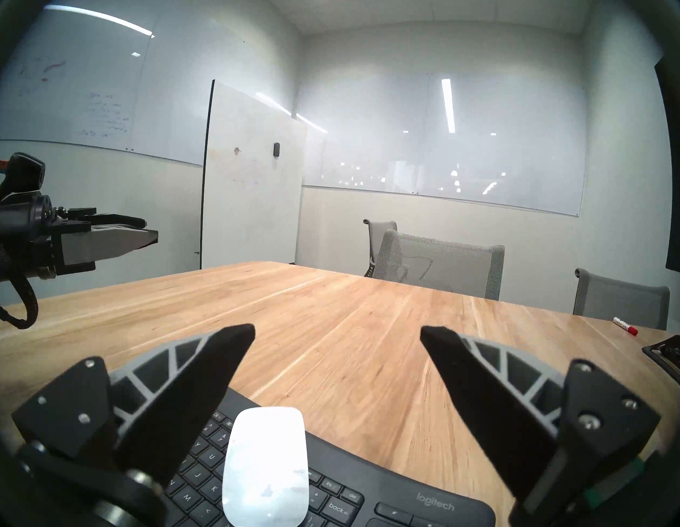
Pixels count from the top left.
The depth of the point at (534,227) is 2184 mm.
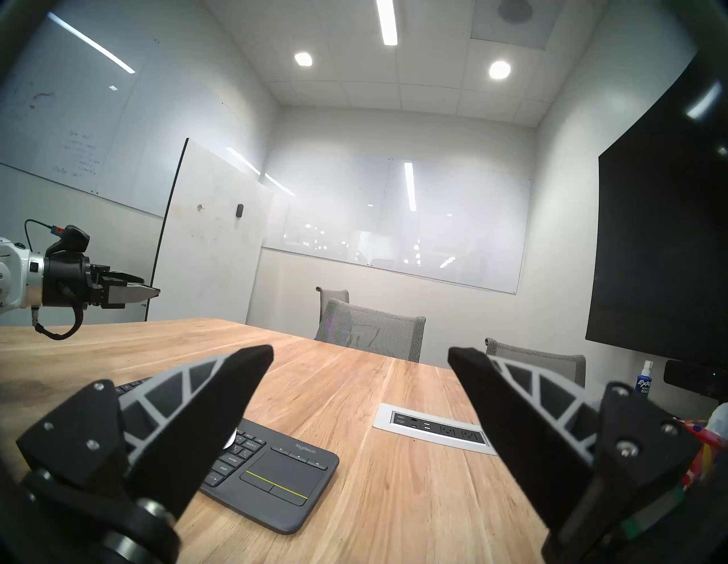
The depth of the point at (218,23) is 2047 mm.
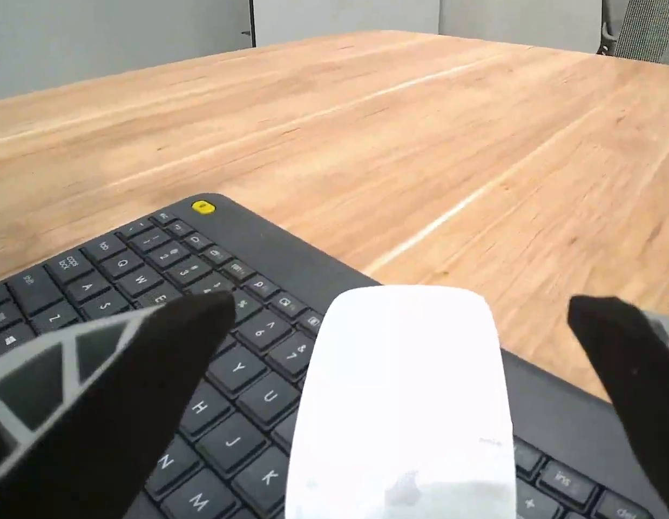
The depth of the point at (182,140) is 435 mm.
